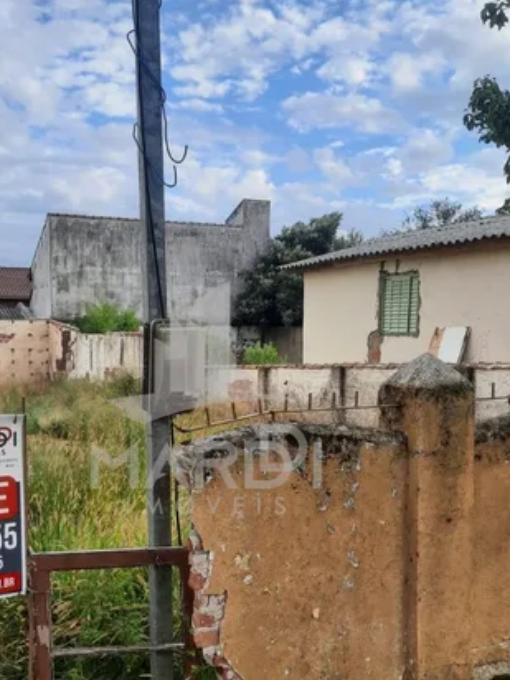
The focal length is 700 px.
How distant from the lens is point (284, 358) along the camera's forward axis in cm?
2345

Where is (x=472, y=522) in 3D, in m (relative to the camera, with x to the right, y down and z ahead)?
(0.96, 0.81, 3.09)

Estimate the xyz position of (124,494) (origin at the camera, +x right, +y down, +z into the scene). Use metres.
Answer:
(-0.91, 1.08, 4.75)

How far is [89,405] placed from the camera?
942cm

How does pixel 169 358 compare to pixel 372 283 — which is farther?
pixel 372 283

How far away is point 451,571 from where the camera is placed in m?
2.98

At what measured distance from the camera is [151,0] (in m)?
2.83

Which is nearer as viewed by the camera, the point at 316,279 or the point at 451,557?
the point at 451,557

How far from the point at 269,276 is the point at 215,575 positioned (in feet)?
72.9

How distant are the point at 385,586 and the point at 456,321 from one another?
407 inches

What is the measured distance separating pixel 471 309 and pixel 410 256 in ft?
6.21

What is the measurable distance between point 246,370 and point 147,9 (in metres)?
7.82

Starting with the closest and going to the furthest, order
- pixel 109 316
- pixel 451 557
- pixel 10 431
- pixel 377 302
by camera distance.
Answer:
1. pixel 10 431
2. pixel 451 557
3. pixel 377 302
4. pixel 109 316

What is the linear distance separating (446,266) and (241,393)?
506 centimetres

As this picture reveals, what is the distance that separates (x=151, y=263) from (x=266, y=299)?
21768 millimetres

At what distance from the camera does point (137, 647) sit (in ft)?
8.55

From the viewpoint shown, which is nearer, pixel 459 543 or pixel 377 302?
pixel 459 543

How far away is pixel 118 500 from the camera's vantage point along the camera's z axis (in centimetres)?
450

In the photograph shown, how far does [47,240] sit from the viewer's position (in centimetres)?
2371

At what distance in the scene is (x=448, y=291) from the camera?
13.0m

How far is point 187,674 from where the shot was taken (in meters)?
2.70

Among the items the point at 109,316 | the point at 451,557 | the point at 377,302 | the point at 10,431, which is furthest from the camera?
the point at 109,316

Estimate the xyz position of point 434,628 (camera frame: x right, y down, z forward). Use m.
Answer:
(0.77, 1.24, 2.95)
